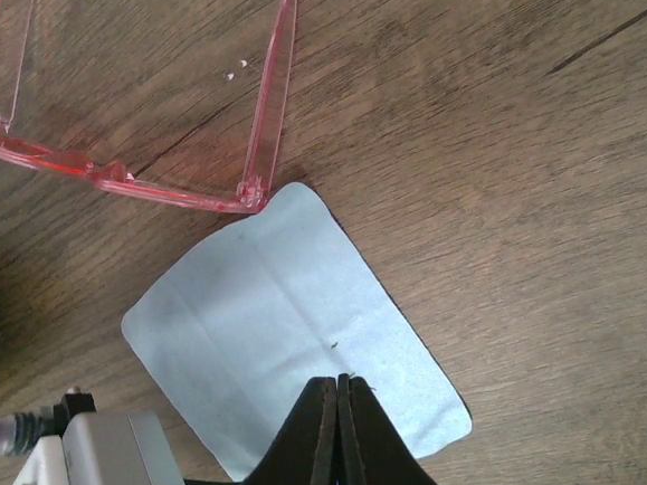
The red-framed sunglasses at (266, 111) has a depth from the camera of one hundred seventy-seven millimetres.
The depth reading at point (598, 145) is one hundred forty millimetres.
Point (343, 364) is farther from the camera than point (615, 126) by fifty-six millimetres.
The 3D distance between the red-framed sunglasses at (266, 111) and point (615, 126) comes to one hundred twenty-four millimetres.
